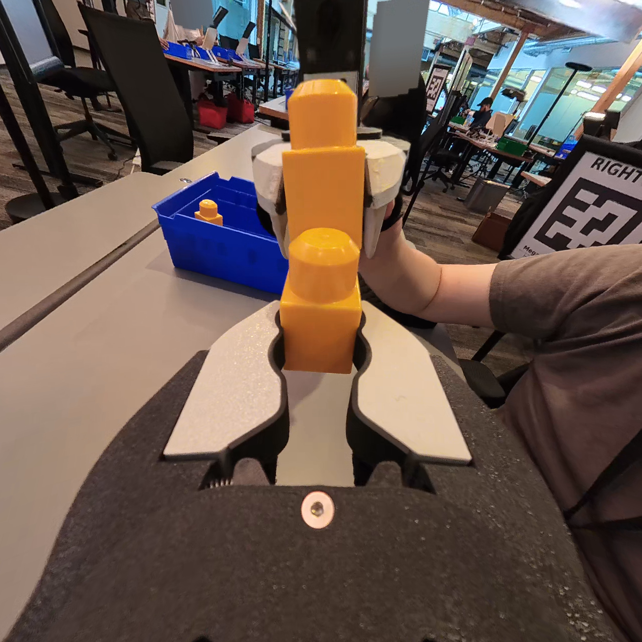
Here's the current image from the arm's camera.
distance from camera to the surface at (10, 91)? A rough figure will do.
312 centimeters.

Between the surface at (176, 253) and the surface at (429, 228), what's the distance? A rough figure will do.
302 centimeters.

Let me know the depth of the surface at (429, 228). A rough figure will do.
294 centimeters.

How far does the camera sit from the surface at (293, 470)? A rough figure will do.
27 centimeters.

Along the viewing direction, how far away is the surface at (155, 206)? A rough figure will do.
38 centimeters.

